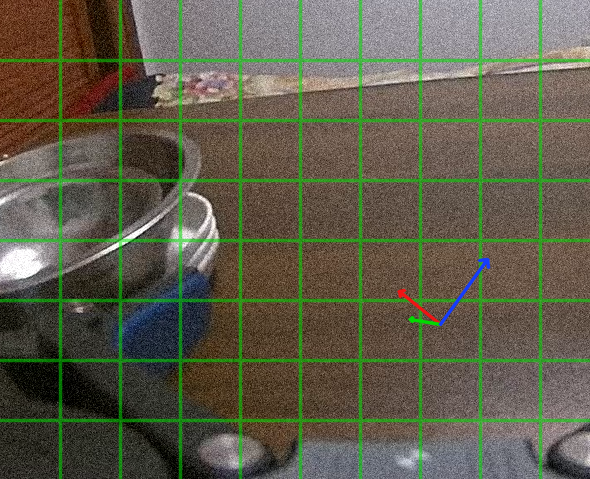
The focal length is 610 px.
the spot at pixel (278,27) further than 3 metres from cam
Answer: Nope.
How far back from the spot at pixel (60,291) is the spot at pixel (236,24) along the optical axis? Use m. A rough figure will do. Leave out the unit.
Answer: 2.05
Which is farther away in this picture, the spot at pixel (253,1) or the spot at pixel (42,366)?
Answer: spot at pixel (253,1)
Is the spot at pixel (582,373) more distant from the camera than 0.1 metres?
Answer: Yep.
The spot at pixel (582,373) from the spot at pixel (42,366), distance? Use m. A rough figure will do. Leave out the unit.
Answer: 0.19
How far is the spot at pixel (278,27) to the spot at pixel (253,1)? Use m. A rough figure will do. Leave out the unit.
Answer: 0.14
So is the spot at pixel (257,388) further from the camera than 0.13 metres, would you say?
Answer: Yep.
